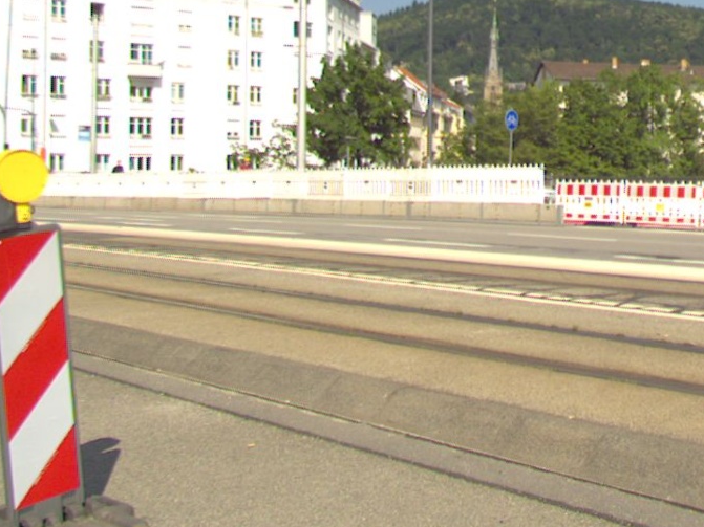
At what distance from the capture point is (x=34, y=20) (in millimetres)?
82734

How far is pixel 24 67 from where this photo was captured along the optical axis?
3257 inches

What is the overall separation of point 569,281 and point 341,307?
121 inches

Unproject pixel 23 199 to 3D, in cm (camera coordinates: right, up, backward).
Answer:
(-1513, 319, -5453)

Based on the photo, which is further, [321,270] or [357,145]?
[357,145]

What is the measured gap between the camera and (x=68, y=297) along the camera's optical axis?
10.9 m

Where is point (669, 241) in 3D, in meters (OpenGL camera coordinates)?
(6.29, 0.36, -20.25)

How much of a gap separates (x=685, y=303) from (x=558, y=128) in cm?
7091

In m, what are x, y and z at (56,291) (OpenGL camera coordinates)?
(-2.79, -0.23, -11.26)

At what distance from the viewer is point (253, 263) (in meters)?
14.1

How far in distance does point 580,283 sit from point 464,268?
7.20 ft

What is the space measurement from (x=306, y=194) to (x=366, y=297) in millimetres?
24698

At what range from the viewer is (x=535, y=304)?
904 cm

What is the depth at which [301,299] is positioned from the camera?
33.5ft

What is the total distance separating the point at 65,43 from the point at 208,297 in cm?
7765

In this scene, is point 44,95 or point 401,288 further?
point 44,95

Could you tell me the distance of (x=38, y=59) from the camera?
83.1 metres

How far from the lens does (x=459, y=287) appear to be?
1052 cm

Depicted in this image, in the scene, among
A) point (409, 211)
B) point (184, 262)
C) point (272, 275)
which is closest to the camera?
point (272, 275)

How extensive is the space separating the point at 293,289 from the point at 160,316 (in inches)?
78.7

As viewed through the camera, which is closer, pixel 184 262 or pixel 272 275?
pixel 272 275

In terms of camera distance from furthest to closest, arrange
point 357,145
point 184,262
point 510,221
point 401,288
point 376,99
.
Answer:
point 376,99, point 357,145, point 510,221, point 184,262, point 401,288

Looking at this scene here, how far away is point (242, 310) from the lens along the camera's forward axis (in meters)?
9.35
